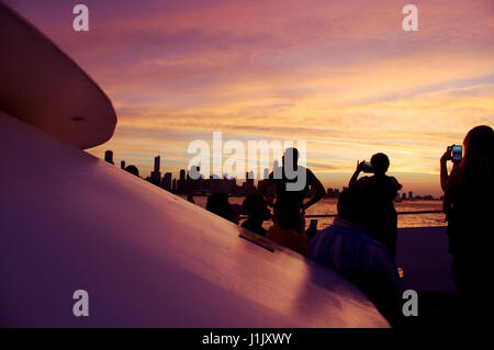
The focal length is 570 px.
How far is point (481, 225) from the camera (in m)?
3.892
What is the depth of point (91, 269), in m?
2.322
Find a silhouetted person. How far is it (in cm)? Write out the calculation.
Pixel: (359, 255)
Endpoints: (338, 199), (397, 323)
Span in pixels = √((397 − 338)² + (323 − 199)²) = 137 px
Actual span ≈ 88.0 cm
Depth = focal length × actual span / span in pixels = 570 × 88.0 / 137 = 366.1 cm
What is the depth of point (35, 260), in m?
2.279
